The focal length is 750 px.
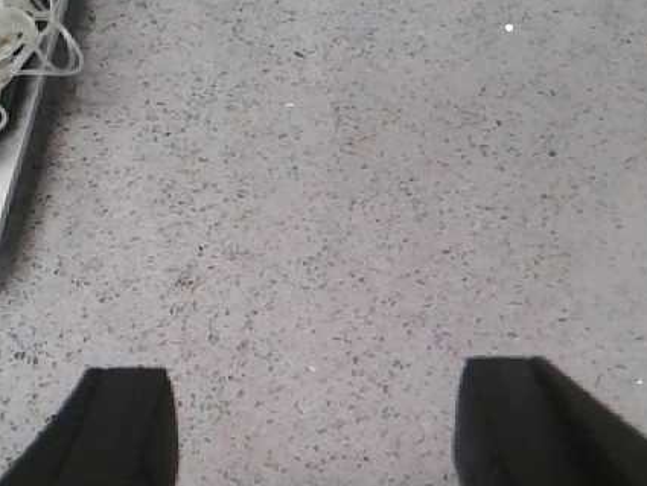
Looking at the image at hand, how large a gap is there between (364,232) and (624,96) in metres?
0.148

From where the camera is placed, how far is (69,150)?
322 millimetres

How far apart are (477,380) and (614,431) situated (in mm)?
21

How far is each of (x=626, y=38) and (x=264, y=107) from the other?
7.34 inches

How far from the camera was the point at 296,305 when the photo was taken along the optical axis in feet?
0.945

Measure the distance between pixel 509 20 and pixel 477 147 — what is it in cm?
8.8

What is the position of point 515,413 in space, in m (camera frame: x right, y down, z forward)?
(0.024, 0.022, 0.097)

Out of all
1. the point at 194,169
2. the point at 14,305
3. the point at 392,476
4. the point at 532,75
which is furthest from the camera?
the point at 532,75

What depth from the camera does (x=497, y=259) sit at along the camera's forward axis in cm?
30.4

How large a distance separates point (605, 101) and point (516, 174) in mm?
65

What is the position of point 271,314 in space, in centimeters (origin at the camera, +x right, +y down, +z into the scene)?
(-2.0, 2.7, 28.5)

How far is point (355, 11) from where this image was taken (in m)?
0.381

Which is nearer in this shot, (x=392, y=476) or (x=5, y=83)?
(x=392, y=476)

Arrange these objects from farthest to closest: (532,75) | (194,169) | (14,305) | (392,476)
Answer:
(532,75) > (194,169) > (14,305) > (392,476)

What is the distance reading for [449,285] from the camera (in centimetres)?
29.6

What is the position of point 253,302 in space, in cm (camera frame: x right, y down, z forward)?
(-2.7, 2.3, 28.8)

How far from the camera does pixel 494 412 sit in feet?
0.321

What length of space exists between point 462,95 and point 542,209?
0.070m

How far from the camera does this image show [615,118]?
1.144 feet

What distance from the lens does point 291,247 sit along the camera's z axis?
0.990ft

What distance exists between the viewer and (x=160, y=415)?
0.330 feet

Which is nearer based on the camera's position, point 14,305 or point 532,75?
point 14,305

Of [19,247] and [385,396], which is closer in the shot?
[385,396]
